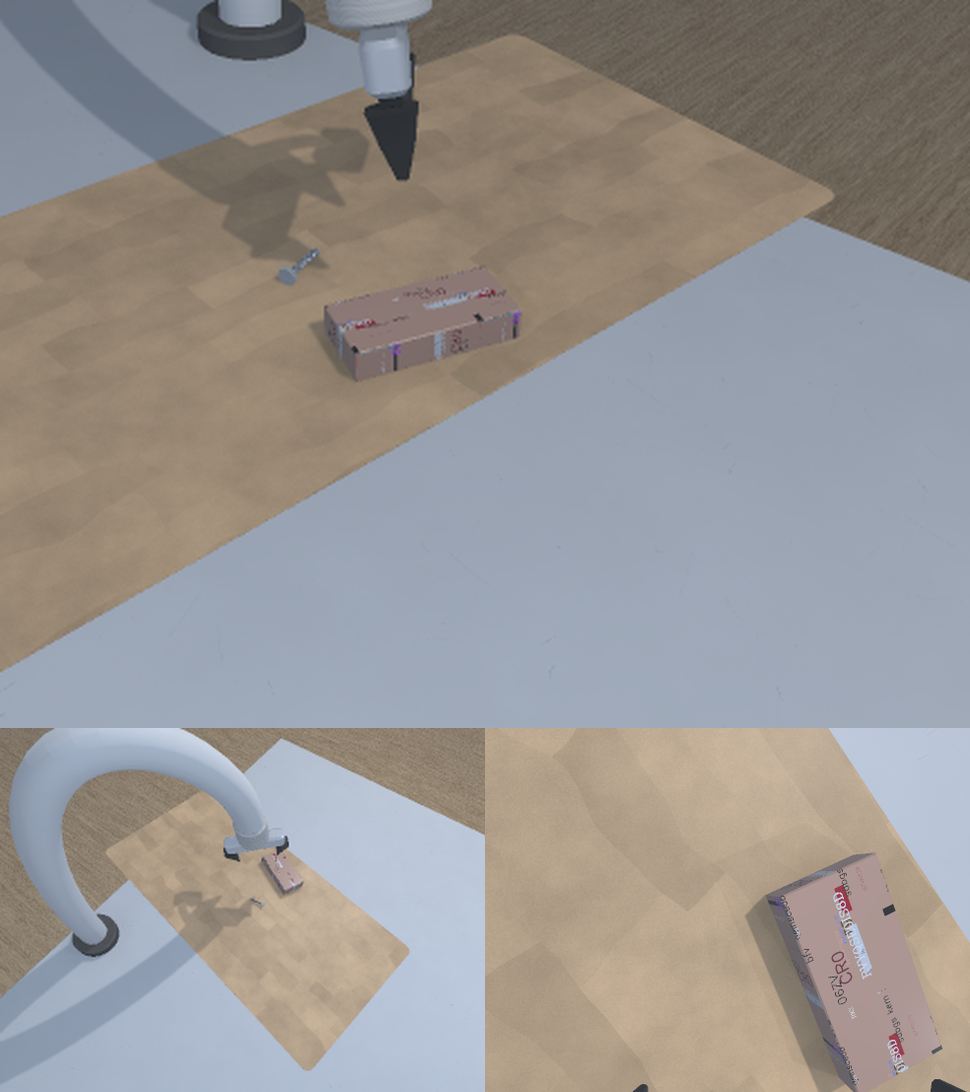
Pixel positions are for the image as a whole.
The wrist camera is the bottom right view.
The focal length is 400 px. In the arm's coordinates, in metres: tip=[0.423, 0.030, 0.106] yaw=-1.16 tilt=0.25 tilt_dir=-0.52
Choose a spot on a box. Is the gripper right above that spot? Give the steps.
Box: pixel (856, 971)
Where the gripper would land: (726, 999)
Gap right in the image ≈ 0.057 m
Gap up in the image ≈ 0.016 m
Image right, in the arm's axes = (cos(yaw), sin(yaw)) = (cos(-1.16), sin(-1.16)) = (0.399, -0.917)
Image up, in the arm's axes = (-sin(yaw), cos(yaw)) = (0.917, 0.399)
Move = gap right × image right + gap up × image up = 0.057 × (0.399, -0.917) + 0.016 × (0.917, 0.399) = (0.037, -0.046) m
New position = tip + move = (0.423, 0.030) + (0.037, -0.046) = (0.460, -0.016) m
Distance to move = √(0.037² + (-0.046)²) = 0.059 m
Lined up (within 0.02 m)? 0.059 ≥ 0.02, so no
